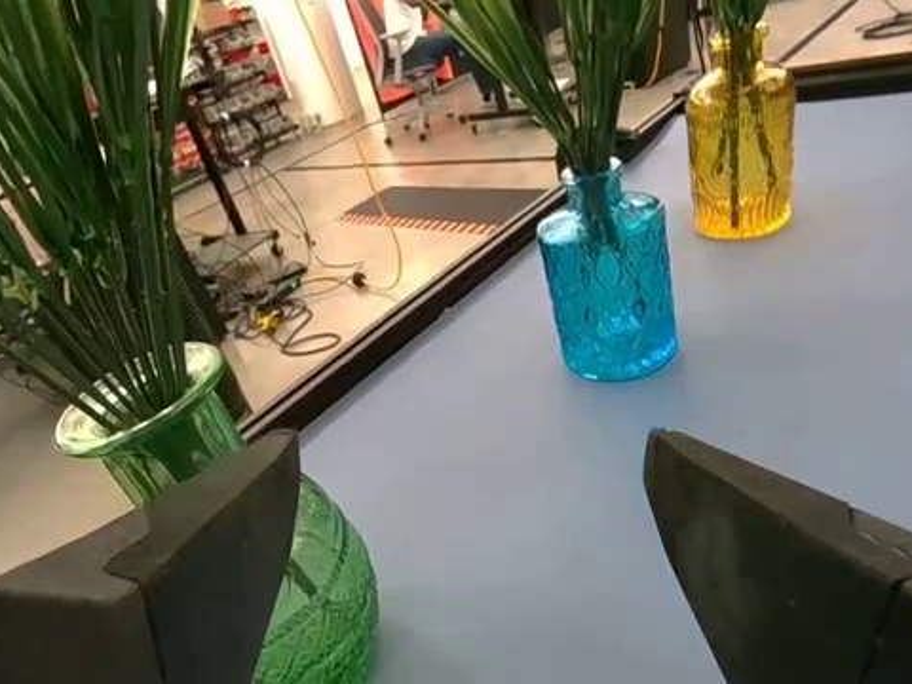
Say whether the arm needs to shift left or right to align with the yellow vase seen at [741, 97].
right
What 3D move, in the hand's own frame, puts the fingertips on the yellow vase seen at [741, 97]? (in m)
right 0.188m; up 0.072m; forward 0.312m
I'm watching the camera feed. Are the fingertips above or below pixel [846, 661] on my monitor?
above
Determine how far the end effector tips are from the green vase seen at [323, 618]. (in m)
~0.116m
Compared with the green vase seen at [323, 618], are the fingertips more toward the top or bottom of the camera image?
top
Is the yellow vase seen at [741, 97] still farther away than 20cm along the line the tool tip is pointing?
yes
